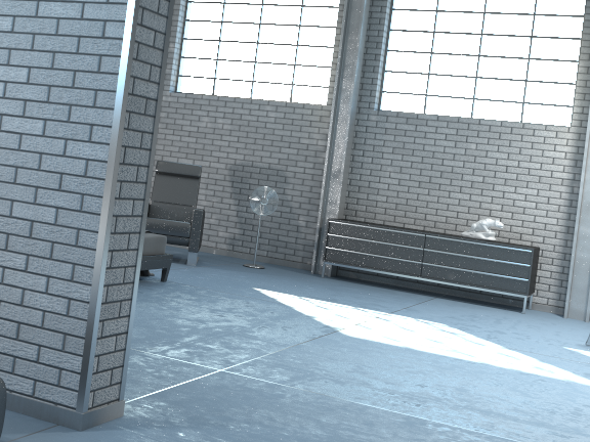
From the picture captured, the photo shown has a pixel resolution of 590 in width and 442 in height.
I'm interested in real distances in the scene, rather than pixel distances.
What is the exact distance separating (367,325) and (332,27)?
4.95m

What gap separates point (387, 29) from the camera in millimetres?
10876

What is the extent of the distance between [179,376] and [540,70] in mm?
6894

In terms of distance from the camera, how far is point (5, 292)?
3.80 m

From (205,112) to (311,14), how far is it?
72.2 inches

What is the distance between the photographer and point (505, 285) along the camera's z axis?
32.0 feet

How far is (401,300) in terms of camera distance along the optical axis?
9399 millimetres

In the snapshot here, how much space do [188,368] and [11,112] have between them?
1.87 meters

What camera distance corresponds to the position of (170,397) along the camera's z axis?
4.37 meters

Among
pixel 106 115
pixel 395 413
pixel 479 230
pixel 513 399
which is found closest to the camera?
pixel 106 115

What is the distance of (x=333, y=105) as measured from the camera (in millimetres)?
10663

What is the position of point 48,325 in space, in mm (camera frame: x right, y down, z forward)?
(-1016, 434, 3720)

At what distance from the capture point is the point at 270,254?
11.3 m

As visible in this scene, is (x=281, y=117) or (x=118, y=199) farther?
(x=281, y=117)

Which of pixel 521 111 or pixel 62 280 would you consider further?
pixel 521 111

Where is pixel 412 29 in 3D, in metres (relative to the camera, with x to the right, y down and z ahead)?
(1.39, -2.29, 10.82)

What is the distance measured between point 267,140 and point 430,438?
729 cm

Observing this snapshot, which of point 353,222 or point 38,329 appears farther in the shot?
point 353,222

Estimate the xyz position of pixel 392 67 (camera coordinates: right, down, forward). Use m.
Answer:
(1.17, -1.85, 10.92)

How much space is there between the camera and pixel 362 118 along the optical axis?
1085 cm

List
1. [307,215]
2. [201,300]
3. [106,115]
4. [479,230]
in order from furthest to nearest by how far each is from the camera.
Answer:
[307,215], [479,230], [201,300], [106,115]

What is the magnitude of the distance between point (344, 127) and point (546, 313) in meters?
3.02

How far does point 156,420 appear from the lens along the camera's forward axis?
13.0 ft
